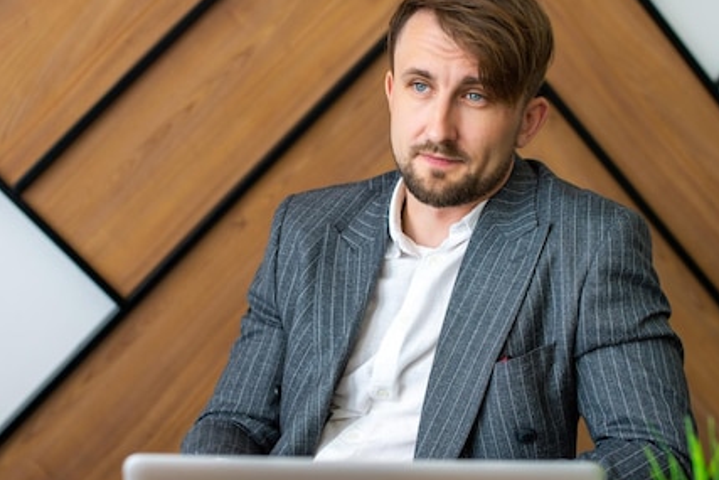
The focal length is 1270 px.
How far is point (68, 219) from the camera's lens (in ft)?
8.49

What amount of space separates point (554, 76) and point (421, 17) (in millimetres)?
950

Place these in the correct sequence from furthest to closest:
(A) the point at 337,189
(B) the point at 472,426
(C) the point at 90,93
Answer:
(C) the point at 90,93, (A) the point at 337,189, (B) the point at 472,426

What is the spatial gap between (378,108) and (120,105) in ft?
1.78

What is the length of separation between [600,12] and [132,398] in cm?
133

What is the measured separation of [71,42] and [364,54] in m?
0.60

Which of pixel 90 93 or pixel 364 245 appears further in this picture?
pixel 90 93

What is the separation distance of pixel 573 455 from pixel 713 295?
118cm

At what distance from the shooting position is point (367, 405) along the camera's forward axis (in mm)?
1860

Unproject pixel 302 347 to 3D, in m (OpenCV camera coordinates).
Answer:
(-0.09, 0.16, 1.91)

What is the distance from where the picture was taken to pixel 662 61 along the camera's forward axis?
2867 mm

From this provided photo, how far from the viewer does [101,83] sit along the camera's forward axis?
2.58m

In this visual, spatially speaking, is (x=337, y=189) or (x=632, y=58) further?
(x=632, y=58)

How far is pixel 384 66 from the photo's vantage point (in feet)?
8.99

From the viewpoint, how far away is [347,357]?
187 centimetres

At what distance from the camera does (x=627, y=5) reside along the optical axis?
2.86 meters

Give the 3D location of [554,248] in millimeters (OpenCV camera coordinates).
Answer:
(286, 12, 1855)

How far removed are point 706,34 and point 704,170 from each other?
0.32 m

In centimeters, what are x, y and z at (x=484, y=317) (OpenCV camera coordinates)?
(18, 11, 181)

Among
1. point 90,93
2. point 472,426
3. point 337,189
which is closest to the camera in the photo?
point 472,426

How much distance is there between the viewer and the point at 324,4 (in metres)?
2.70

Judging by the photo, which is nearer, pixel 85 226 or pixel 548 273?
pixel 548 273

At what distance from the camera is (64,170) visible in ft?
8.46
